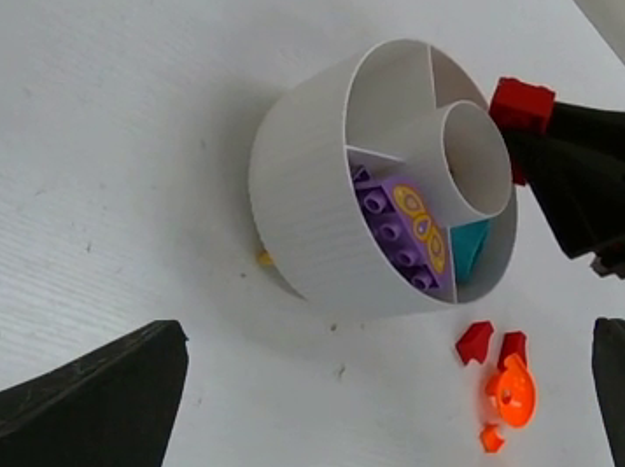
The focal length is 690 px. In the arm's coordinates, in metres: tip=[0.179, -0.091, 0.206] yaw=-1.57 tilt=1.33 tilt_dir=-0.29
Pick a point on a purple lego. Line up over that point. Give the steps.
Purple lego: pixel (393, 207)
Where the gripper would land: (23, 401)
Gap right in the picture ≈ 0.105 m
Gap up in the picture ≈ 0.087 m
Picture right, in the arm's axes = (cos(yaw), sin(yaw)) = (cos(-1.57), sin(-1.57)) = (0.001, -1.000)
Picture up, in the arm's axes = (-sin(yaw), cos(yaw)) = (1.000, 0.001)
Move = gap right × picture right + gap up × picture up = 0.105 × (0.001, -1.000) + 0.087 × (1.000, 0.001) = (0.087, -0.105) m
Target = tip + move = (0.179, -0.091) + (0.087, -0.105) = (0.266, -0.196) m
Length of the move = √(0.087² + (-0.105)²) = 0.136 m
Lined up before the move (within 0.02 m)? 0.136 ≥ 0.02, so no
